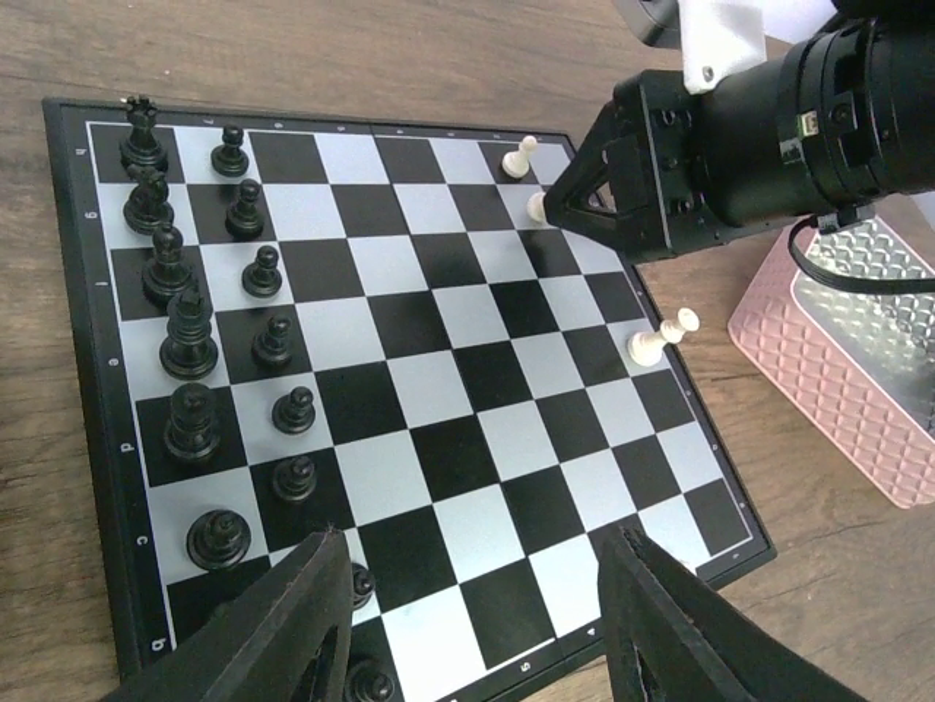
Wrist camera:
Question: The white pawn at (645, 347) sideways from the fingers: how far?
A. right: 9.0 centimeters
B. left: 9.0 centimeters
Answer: A.

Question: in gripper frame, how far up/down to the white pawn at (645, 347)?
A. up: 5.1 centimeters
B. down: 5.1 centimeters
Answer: B.

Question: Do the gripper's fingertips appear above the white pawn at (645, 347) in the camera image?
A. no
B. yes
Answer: A.

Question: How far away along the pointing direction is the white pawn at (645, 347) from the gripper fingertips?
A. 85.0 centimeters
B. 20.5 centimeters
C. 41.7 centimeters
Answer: B.

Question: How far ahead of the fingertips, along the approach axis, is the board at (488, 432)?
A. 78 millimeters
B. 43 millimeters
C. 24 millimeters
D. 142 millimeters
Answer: D.

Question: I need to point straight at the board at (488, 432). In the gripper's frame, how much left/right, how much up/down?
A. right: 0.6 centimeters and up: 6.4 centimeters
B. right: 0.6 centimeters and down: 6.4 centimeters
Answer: B.

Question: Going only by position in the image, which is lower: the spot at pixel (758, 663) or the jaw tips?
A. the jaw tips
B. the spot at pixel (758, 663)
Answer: B.

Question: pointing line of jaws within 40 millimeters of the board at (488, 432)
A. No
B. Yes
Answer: A.

